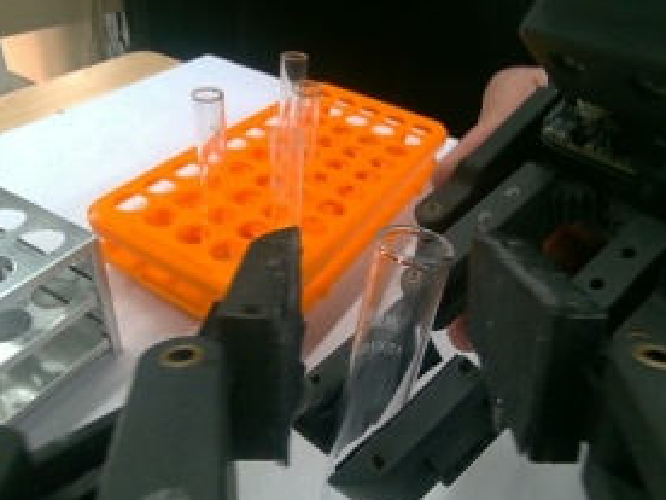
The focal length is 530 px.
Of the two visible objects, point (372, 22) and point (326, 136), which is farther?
point (372, 22)

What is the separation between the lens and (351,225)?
29.9 centimetres

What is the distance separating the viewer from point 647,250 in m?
0.113

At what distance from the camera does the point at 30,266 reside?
0.678 ft

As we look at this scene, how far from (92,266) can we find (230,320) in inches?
7.06

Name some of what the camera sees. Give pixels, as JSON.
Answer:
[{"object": "glass test tube", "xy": [389, 336]}]

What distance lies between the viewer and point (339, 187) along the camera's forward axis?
324 mm

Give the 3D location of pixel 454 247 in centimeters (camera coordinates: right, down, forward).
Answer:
(3.2, -0.1, 13.8)

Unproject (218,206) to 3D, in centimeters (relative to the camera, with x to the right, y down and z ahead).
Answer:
(-6.4, -2.4, 29.6)

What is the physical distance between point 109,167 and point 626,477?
406 millimetres

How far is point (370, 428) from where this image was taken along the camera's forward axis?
0.112 meters

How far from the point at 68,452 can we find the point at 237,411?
2.3 centimetres

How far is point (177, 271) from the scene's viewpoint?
10.23 inches

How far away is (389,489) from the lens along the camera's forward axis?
0.359 ft

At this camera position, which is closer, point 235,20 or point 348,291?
point 348,291

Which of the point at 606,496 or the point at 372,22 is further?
the point at 372,22

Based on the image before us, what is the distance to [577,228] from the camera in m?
0.150

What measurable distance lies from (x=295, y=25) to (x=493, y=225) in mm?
1261
